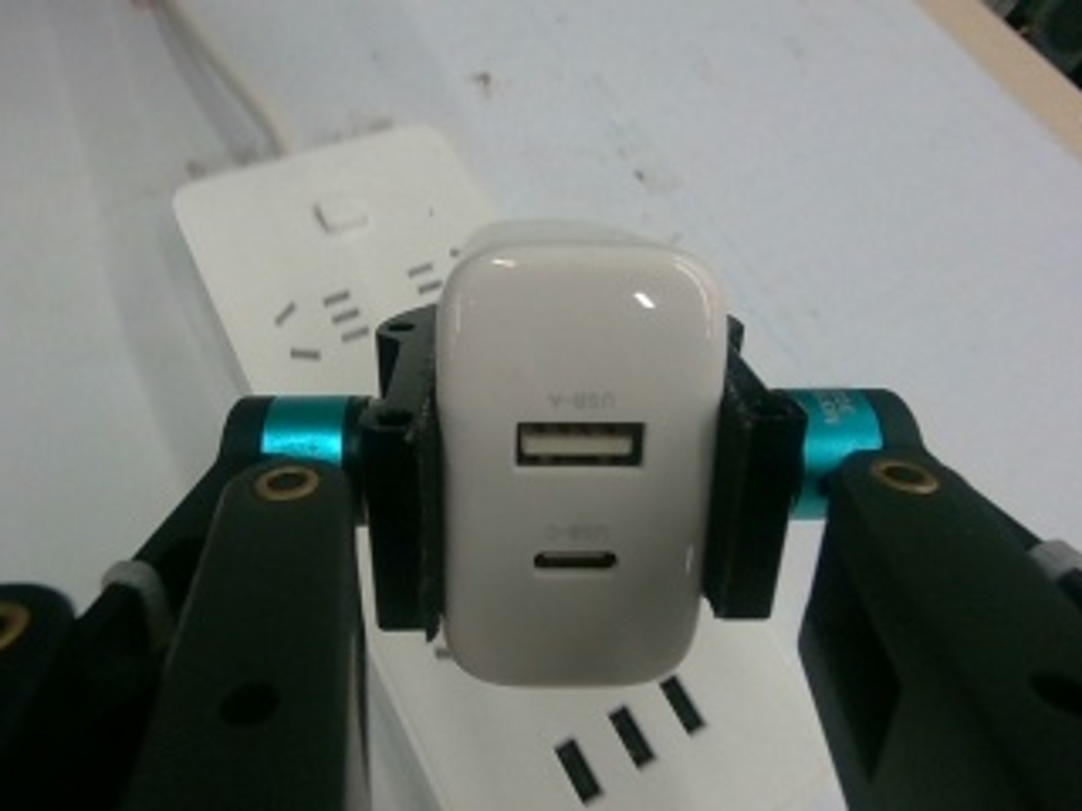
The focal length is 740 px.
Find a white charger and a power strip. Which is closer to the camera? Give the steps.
White charger: pixel (579, 346), depth ≈ 8.8 cm
Power strip: pixel (326, 231), depth ≈ 21.2 cm
Depths: 8.8 < 21.2
Answer: white charger
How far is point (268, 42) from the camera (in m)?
0.29
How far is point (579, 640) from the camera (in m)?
0.10
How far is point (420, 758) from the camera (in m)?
0.15
